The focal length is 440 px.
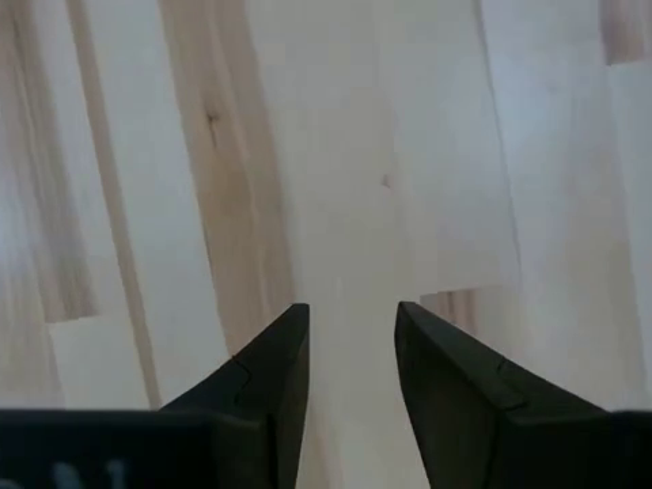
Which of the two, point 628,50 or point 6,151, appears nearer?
point 628,50

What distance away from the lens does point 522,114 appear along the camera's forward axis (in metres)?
0.179

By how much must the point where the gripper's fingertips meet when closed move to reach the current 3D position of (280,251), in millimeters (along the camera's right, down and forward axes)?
(-27, -16, 83)

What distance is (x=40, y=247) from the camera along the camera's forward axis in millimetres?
201

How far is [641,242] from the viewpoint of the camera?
179 mm

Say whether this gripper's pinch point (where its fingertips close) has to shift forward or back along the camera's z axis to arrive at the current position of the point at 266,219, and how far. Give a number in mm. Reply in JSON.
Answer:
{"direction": "forward", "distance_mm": 82}

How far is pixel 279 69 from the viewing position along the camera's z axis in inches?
7.32

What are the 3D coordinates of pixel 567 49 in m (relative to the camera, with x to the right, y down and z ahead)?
(0.095, -0.077, 0.176)

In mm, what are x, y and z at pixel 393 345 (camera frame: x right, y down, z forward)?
(29, 44, 191)

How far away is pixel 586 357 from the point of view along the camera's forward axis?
0.606 ft

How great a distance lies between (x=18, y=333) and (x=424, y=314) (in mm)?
204

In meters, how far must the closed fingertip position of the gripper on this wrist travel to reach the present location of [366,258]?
0.082

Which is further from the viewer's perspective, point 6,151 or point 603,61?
point 6,151

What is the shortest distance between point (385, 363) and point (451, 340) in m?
0.115

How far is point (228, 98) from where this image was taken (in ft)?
0.619

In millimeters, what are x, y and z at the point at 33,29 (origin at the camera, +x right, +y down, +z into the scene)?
(-133, -98, 193)

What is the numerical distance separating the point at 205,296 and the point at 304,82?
10.3 centimetres

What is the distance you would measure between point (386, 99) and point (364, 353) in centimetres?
10.8

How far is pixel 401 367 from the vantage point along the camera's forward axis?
9.8cm

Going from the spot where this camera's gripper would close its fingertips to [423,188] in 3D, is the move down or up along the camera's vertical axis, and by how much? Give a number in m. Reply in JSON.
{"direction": "up", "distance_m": 0.042}

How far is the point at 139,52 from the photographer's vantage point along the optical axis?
19.0 centimetres

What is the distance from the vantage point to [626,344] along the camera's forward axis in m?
0.183

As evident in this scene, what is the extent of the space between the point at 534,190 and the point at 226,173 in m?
0.129

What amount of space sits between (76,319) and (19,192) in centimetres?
6.6
